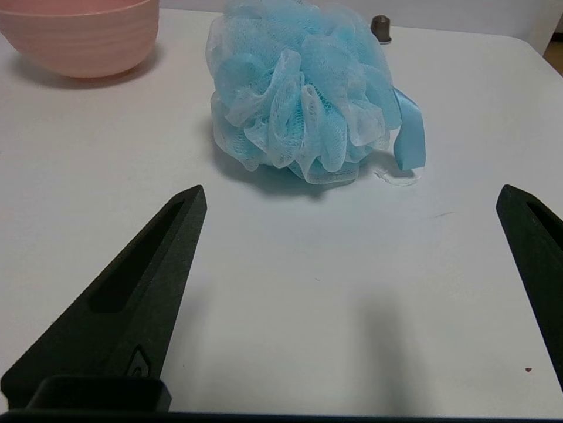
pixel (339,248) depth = 24 cm
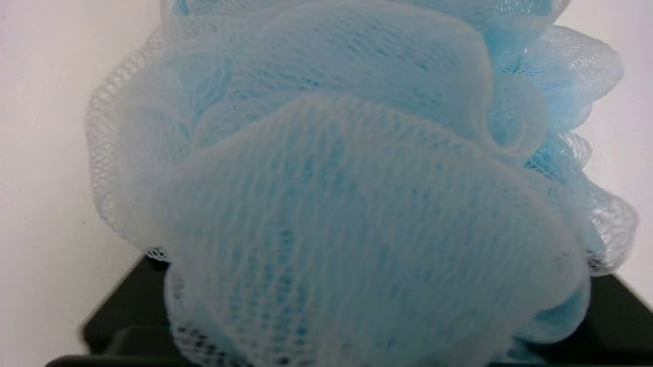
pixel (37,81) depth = 14 cm
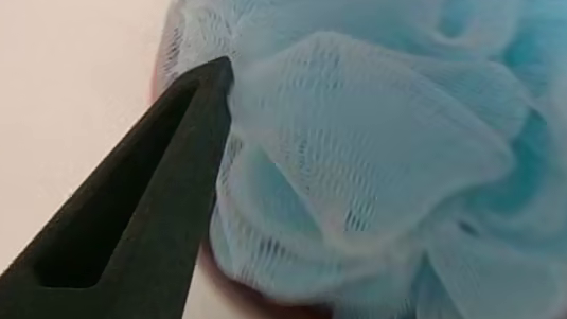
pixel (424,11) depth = 14 cm
